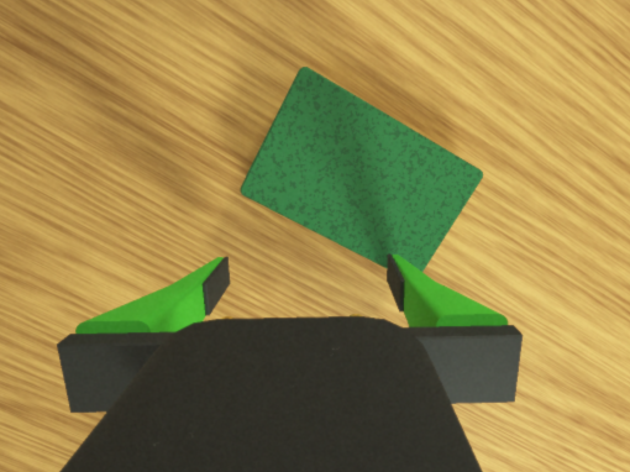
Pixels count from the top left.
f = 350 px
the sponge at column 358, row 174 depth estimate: 16.3 centimetres
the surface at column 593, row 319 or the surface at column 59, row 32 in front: the surface at column 59, row 32
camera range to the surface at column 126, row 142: 18.6 centimetres
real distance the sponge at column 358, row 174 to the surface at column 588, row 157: 13.7 centimetres
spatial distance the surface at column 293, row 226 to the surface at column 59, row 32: 14.7 centimetres
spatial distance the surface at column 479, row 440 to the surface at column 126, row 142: 29.0 centimetres
